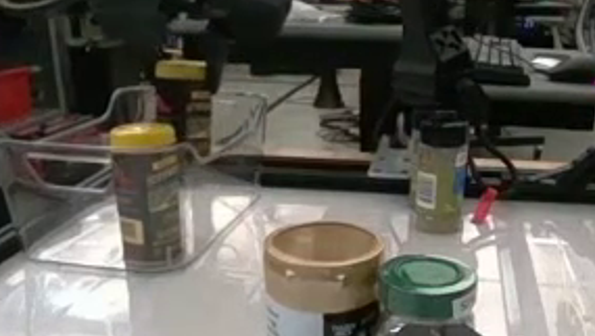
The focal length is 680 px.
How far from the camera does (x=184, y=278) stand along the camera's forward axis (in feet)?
1.837

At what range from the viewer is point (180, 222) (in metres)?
0.580

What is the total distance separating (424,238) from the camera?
0.633m

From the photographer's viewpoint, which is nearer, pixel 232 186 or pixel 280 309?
pixel 280 309

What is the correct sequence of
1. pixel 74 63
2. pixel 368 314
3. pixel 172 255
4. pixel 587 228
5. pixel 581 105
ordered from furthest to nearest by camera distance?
pixel 74 63 → pixel 581 105 → pixel 587 228 → pixel 172 255 → pixel 368 314

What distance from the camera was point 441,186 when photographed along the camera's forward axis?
2.161 feet

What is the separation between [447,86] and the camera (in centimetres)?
68.2

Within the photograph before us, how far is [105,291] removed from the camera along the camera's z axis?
543mm

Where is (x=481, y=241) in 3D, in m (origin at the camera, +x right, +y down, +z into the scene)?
(0.174, 0.069, 0.622)

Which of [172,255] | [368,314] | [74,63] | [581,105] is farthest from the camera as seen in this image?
[74,63]

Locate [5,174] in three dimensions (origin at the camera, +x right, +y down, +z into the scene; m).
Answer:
(-0.235, 0.007, 0.580)

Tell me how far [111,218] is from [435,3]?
362mm

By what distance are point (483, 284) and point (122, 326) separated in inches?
11.07

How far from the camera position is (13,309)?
51.8 cm

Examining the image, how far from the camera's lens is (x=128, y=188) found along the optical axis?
551 mm

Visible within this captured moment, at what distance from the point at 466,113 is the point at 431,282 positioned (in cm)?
45.2

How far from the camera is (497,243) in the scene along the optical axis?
0.621 m

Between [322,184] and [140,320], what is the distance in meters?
0.334

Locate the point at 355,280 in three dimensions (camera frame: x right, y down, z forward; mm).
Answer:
(26, 50, 299)

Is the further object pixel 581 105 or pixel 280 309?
pixel 581 105

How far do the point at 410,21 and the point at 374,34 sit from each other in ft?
1.513

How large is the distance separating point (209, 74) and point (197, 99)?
0.083ft

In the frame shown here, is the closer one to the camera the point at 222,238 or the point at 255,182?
the point at 222,238
